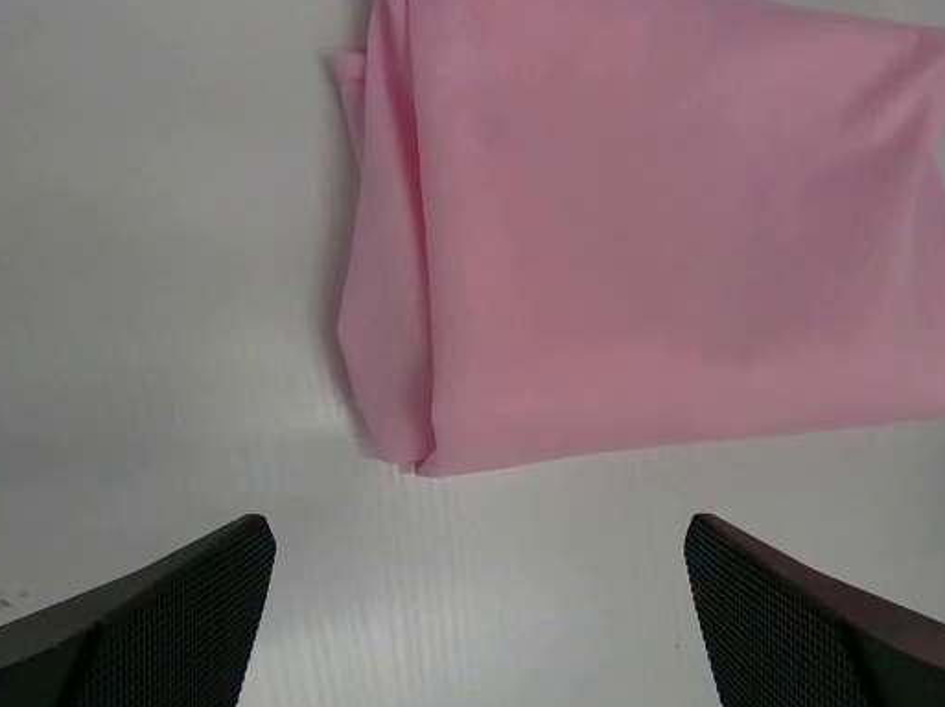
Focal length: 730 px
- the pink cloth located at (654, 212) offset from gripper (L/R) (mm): right: 62
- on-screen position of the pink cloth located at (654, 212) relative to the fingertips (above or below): above
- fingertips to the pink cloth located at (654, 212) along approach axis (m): 0.144
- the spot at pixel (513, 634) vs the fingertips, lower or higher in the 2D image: lower
